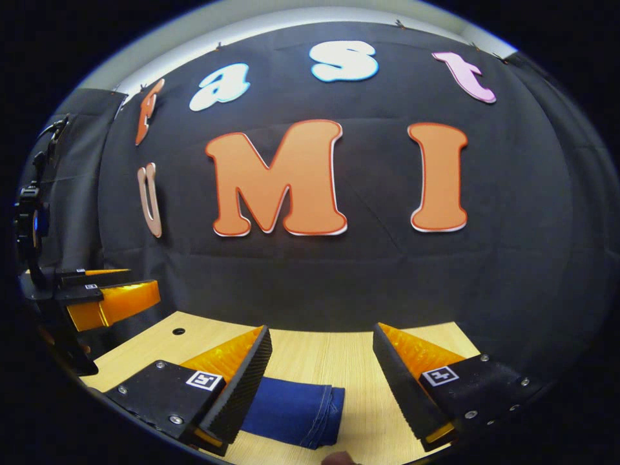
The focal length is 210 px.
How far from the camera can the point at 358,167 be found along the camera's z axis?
42.4 centimetres

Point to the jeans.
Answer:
[294, 407]

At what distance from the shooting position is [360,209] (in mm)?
443

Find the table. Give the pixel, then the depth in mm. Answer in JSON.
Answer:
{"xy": [353, 361], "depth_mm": 419}

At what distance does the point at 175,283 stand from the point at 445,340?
93.5 cm

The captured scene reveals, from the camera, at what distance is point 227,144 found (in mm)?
457

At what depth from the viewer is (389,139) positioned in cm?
39.7

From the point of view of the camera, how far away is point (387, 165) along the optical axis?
41.2 cm

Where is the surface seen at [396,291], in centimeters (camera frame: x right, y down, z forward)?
(22.5, 17.5, 48.7)

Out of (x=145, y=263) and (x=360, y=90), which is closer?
(x=360, y=90)

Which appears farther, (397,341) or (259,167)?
(259,167)

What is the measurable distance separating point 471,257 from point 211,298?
80.6 cm

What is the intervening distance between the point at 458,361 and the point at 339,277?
1.442ft

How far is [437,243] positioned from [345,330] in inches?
15.43

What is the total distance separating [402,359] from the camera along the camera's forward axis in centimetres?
8.5

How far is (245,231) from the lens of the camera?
501mm

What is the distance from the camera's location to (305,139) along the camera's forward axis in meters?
0.42

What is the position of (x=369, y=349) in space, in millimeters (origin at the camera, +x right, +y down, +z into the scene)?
(162, 362, 466)

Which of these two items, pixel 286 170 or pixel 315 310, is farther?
pixel 315 310
